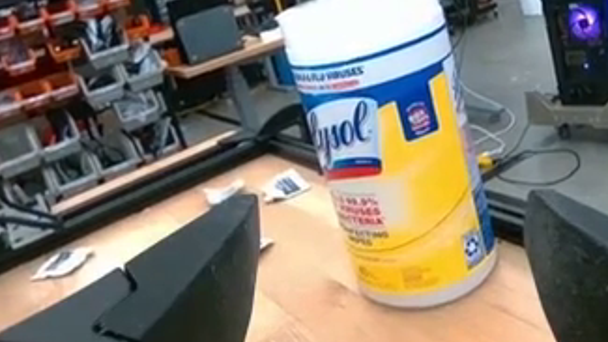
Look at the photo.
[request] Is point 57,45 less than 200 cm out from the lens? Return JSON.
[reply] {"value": false}
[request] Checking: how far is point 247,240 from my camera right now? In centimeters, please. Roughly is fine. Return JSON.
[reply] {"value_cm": 9}
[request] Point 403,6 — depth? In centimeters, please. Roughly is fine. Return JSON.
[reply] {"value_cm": 34}
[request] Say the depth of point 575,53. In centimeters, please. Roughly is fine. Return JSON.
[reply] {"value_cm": 237}
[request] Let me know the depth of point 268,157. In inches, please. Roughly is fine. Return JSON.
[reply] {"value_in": 33}
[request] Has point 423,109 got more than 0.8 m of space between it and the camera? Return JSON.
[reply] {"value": false}
